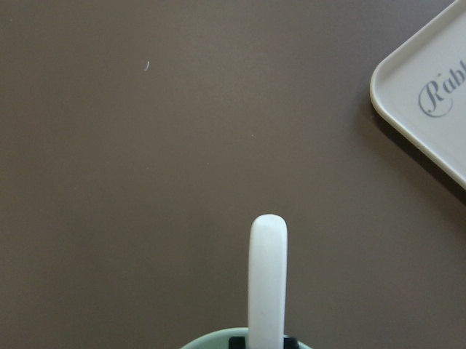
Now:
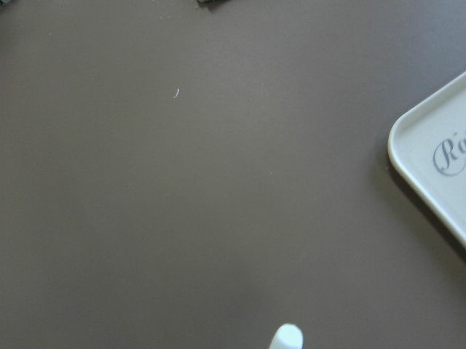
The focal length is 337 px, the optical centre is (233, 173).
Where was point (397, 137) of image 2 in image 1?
[379, 84]
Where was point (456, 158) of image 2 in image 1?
[442, 98]
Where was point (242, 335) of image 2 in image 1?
[237, 304]
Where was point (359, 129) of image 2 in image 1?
[339, 81]
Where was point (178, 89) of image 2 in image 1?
[148, 62]
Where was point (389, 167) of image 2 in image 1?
[374, 116]
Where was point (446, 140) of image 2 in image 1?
[430, 82]
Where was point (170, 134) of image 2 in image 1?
[143, 108]
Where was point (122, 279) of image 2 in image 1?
[106, 262]
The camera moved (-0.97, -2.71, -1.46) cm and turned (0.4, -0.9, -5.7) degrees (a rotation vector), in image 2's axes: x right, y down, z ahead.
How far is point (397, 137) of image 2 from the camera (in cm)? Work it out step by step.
Same point in image 1: (379, 84)
Lens distortion: small
Without the rotation = (379, 84) rotated by (-0.4, 0.9, 5.7) degrees = (393, 101)
Shift in y = 101 - 137 = -36 px
Pixels from centre = 101 - 173 = -72 px
Depth = (focal length · move down - pixels from centre · move ahead) / shift = (337 · (-2.71) - (-72) · (-1.46)) / (-36) = (-913.27 - 105.12) / (-36) = -1018.39 / (-36) = 28.3 cm
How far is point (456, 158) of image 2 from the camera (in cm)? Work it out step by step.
Same point in image 1: (442, 98)
Lens distortion: small
Without the rotation = (442, 98) rotated by (-0.4, 0.9, 5.7) degrees = (455, 121)
Shift in y = 121 - 158 = -37 px
Pixels from centre = 121 - 173 = -52 px
Depth = (focal length · move down - pixels from centre · move ahead) / shift = (337 · (-2.71) - (-52) · (-1.46)) / (-37) = (-913.27 - 75.92) / (-37) = -989.19 / (-37) = 26.7 cm
